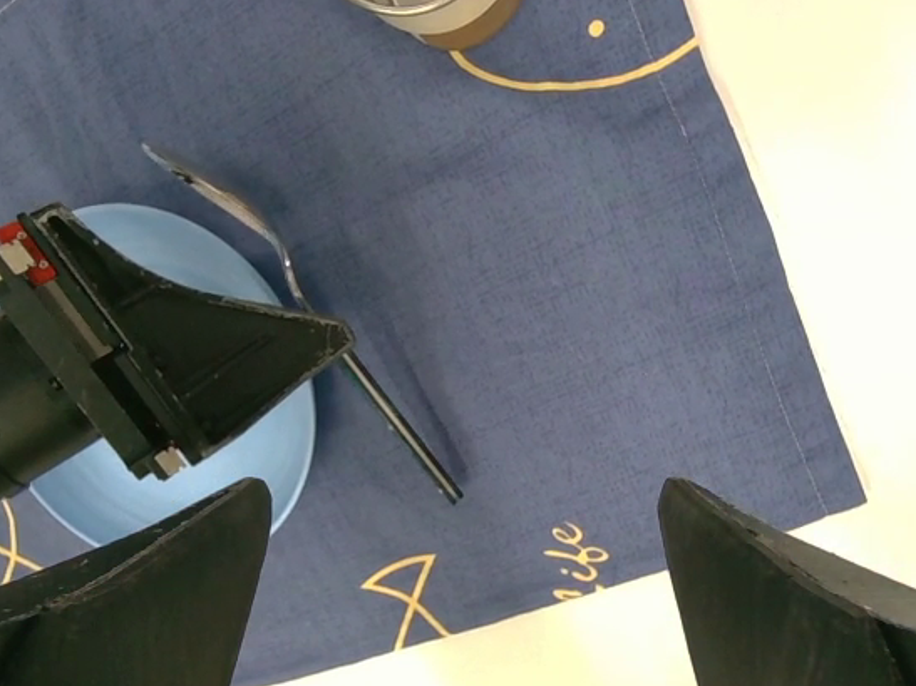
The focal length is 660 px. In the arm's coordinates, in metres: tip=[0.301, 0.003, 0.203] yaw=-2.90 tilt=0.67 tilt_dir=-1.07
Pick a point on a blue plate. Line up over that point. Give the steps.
Blue plate: at (94, 494)
Where the gripper would land: (540, 357)
Offset right in the image ~ -0.260 m
Offset up in the image ~ -0.093 m
Image right, in the arm's axes = (cos(yaw), sin(yaw)) = (cos(-2.90), sin(-2.90)) = (-0.971, -0.239)
Image up, in the arm's axes = (-sin(yaw), cos(yaw)) = (0.239, -0.971)
Move = offset right * image right + offset up * image up = -0.260 * (-0.971, -0.239) + (-0.093) * (0.239, -0.971) = (0.230, 0.152) m
New position = tip + move = (0.301, 0.003) + (0.230, 0.152) = (0.531, 0.155) m
Distance to move = sqrt(0.230**2 + 0.152**2) = 0.276 m
Already lined up (within 0.02 m)? 0.276 >= 0.02, so no
